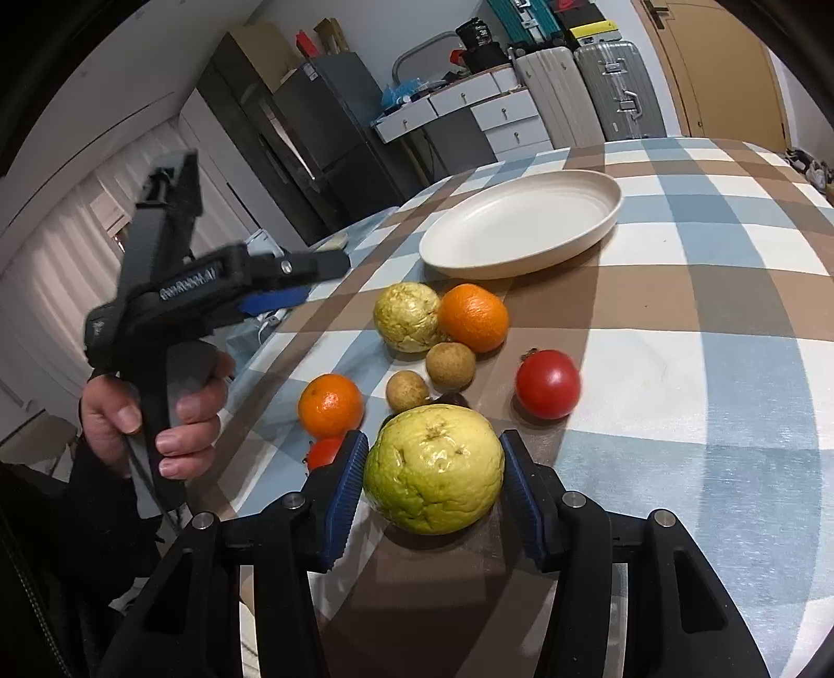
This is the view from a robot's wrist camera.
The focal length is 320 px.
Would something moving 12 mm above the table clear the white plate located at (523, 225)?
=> No
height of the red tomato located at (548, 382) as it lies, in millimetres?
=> I'd say 27 mm.
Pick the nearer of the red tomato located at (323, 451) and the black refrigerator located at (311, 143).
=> The red tomato is in front.
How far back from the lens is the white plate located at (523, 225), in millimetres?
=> It's 280 mm away.
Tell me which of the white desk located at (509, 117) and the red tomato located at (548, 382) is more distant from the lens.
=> Looks like the white desk.
